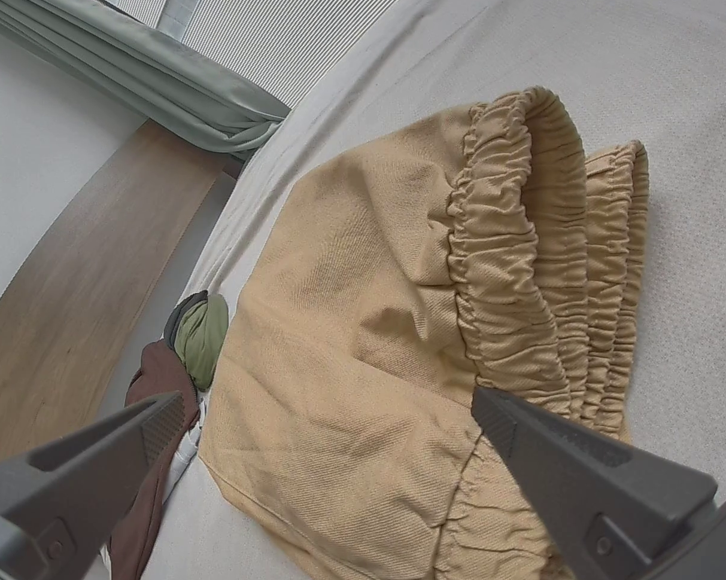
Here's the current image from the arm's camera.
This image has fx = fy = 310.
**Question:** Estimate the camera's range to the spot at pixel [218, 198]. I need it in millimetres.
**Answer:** about 1096 millimetres

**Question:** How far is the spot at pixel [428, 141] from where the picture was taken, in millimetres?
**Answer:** about 133 millimetres

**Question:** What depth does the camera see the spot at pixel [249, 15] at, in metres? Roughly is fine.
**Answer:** about 0.77 metres

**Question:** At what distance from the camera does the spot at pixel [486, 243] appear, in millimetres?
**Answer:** about 83 millimetres

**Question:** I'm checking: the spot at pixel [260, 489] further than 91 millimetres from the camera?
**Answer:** yes

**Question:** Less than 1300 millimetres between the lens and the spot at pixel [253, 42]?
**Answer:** yes

